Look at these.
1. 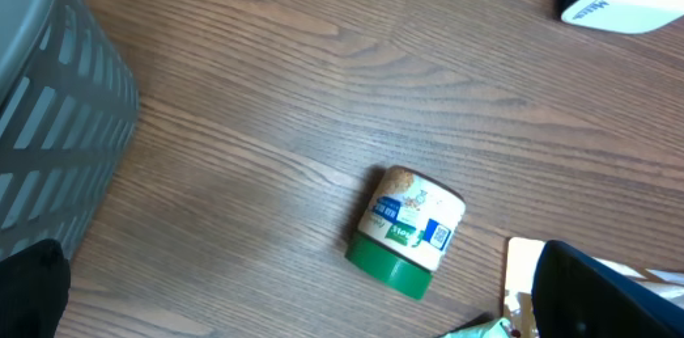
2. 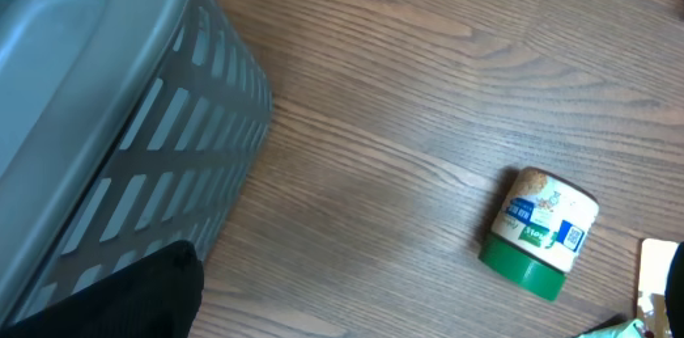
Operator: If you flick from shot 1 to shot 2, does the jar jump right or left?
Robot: right
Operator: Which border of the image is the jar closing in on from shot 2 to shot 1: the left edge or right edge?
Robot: left edge
